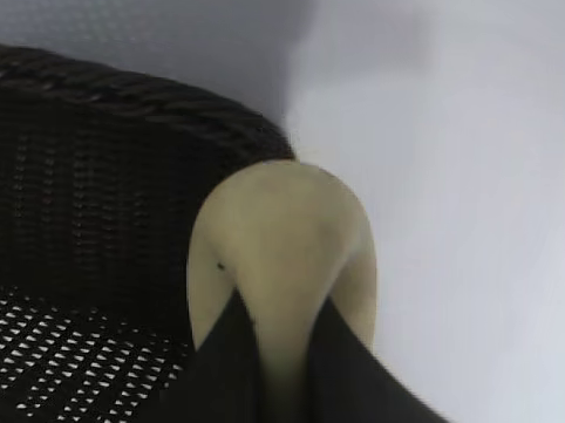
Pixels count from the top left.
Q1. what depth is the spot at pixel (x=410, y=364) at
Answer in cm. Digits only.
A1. 29.2

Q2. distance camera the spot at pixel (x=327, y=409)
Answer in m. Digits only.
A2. 0.076

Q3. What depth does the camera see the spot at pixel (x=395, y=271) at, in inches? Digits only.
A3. 11.0

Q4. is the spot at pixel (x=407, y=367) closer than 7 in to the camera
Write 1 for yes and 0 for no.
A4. 0

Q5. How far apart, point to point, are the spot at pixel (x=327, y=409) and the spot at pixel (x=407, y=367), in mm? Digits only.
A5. 228

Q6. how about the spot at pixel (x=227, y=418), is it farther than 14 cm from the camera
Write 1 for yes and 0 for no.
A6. 0

